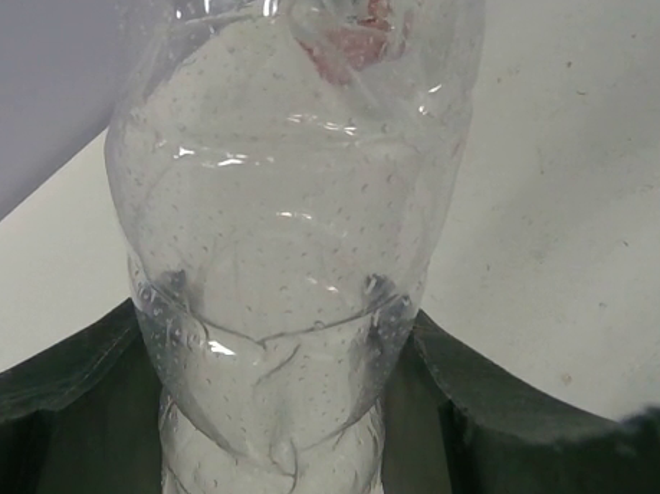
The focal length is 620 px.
### Where along the depth axis is the spot at pixel (x=604, y=101), counting from the camera? Use centimetres.
39.1 cm

### Where along the depth axis is the spot at pixel (x=557, y=260), counting from the camera? Use centimetres.
34.8 cm

### Where along the depth axis is the spot at pixel (x=15, y=264), counting from the camera? Use centimetres.
57.3 cm

### Where along the depth axis is the spot at pixel (x=432, y=424), counting from the camera? Use centimetres.
8.0 cm

### Where along the depth axis is the spot at pixel (x=652, y=171), counting from the camera? Use centimetres.
35.3 cm

### Where along the depth axis is the spot at pixel (x=610, y=374), counting from the camera? Use centimetres.
30.6 cm

### What's the z-distance of the spot at pixel (x=644, y=134) from the camera? Use centimetres.
36.7 cm

### Measure the spot at pixel (x=432, y=424) to the spot at pixel (x=652, y=171), straight line. Use centimetres.
32.6 cm

